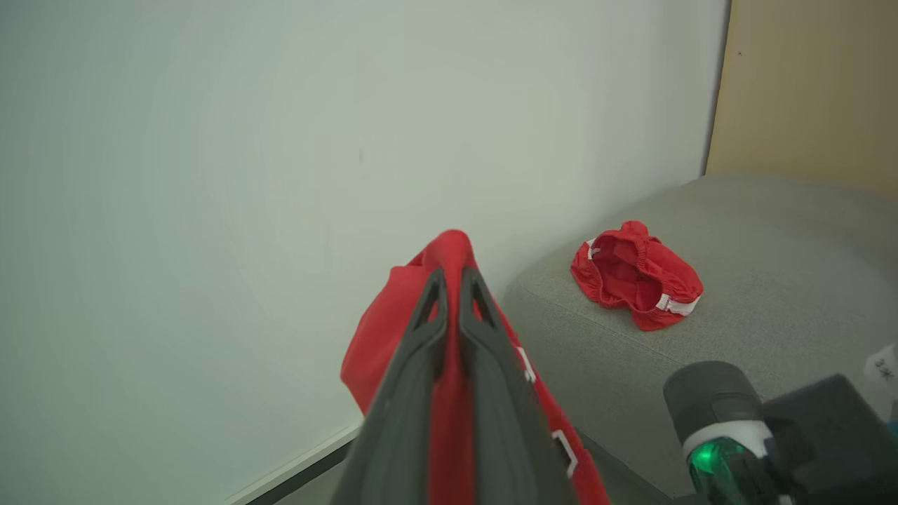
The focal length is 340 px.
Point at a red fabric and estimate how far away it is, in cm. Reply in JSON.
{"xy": [634, 271], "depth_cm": 53.2}
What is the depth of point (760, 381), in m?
0.40
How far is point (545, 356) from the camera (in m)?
0.61
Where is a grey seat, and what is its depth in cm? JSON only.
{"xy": [787, 243], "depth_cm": 60.1}
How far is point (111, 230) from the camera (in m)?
0.40
